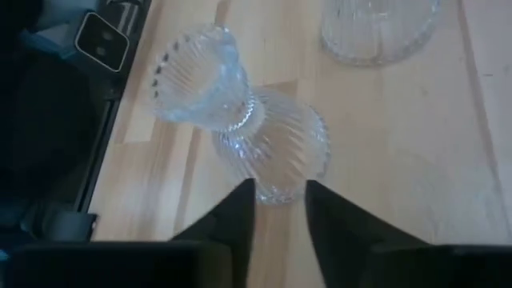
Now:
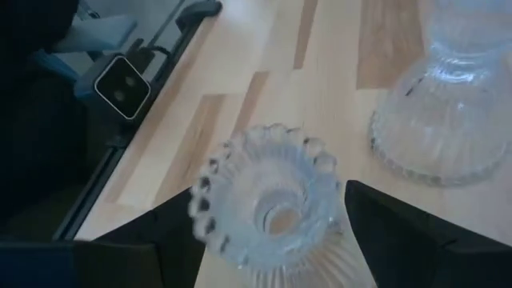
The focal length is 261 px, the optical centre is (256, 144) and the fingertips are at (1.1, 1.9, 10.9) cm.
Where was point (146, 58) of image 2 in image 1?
[117, 11]
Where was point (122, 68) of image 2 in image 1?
[96, 24]
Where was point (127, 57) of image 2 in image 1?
[98, 12]
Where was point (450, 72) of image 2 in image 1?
out of view
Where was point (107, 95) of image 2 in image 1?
[90, 52]
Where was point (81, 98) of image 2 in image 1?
[68, 60]
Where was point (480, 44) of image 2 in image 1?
out of view
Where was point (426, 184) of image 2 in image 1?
[369, 66]
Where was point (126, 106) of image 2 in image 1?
[111, 60]
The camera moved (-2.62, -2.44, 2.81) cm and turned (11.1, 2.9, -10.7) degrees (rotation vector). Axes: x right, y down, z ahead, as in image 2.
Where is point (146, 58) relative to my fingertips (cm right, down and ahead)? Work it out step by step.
Same point in image 1: (117, 11)
Lens distortion: small
Without the rotation = (117, 11) rotated by (-11.1, -2.9, 10.7) degrees = (133, 44)
Parallax in y = 44 - 58 = -14 px
Pixels from centre = 44 - 144 = -100 px
Depth = (focal length * move down - pixels from centre * move ahead) / parallax = (261 * (-2.44) - (-100) * 2.81) / (-14) = (-636.84 - (-281)) / (-14) = -355.84 / (-14) = 25.4 cm
Right of the camera = (x - centre x) * depth / focal length = (146 - 256) * 25.4 / 261 = -10.7 cm
Down from the camera = (y - centre y) * depth / focal length = (58 - 144) * 25.4 / 261 = -8.4 cm
From the fingertips = (right, down, depth) - fingertips = (-10.7, -8.4, 25.4) - (1.1, 1.9, 10.9) = (-11.8, -10.3, 14.5) cm
Is that point where the fingertips would close? no
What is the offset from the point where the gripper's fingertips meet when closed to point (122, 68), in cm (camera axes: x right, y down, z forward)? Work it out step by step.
Same point in image 1: (96, 24)
Lens distortion: small
Without the rotation = (96, 24) rotated by (-11.1, -2.9, 10.7) degrees = (110, 51)
Parallax in y = 51 - 68 = -17 px
Pixels from centre = 51 - 144 = -93 px
Depth = (focal length * move down - pixels from centre * move ahead) / parallax = (261 * (-2.44) - (-93) * 2.81) / (-17) = (-636.84 - (-261.33)) / (-17) = -375.51 / (-17) = 22.1 cm
Right of the camera = (x - centre x) * depth / focal length = (122 - 256) * 22.1 / 261 = -11.3 cm
Down from the camera = (y - centre y) * depth / focal length = (68 - 144) * 22.1 / 261 = -6.4 cm
From the fingertips = (right, down, depth) - fingertips = (-11.3, -6.4, 22.1) - (1.1, 1.9, 10.9) = (-12.4, -8.3, 11.2) cm
Is that point where the fingertips would close? no
